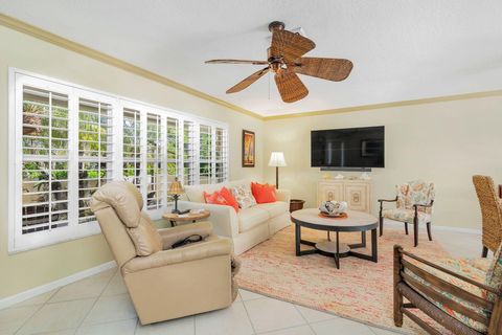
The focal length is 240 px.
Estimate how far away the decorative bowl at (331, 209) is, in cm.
320.8
